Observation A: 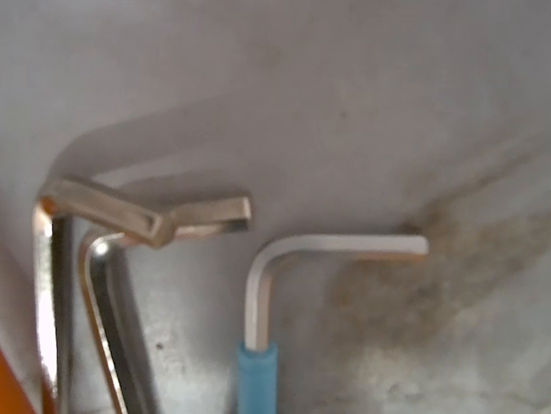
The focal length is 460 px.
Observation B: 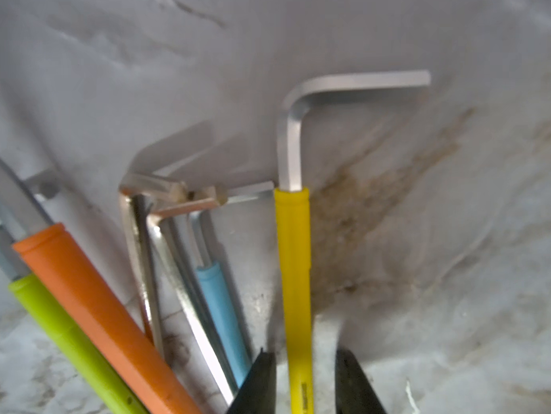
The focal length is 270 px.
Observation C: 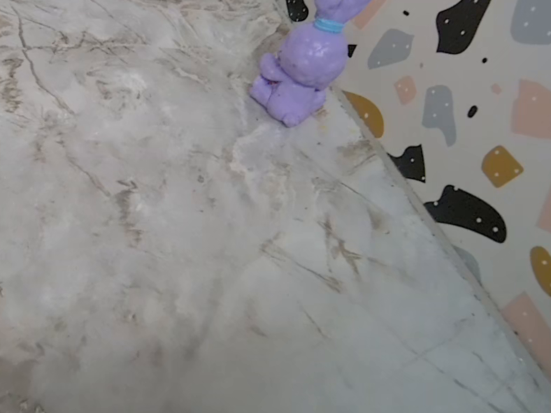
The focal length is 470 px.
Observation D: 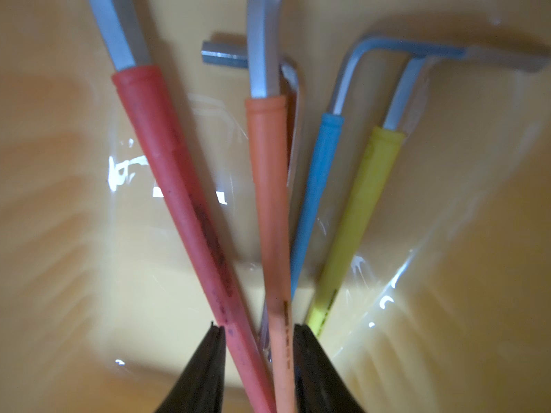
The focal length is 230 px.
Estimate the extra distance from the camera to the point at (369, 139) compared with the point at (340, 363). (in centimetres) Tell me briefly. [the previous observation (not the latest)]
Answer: It's 13.3 centimeters deeper.
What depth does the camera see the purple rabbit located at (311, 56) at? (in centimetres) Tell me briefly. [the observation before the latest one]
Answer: It's roughly 26.8 centimeters from the lens.
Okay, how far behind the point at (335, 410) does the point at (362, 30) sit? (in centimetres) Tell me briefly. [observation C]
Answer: Something like 21.6 centimeters.
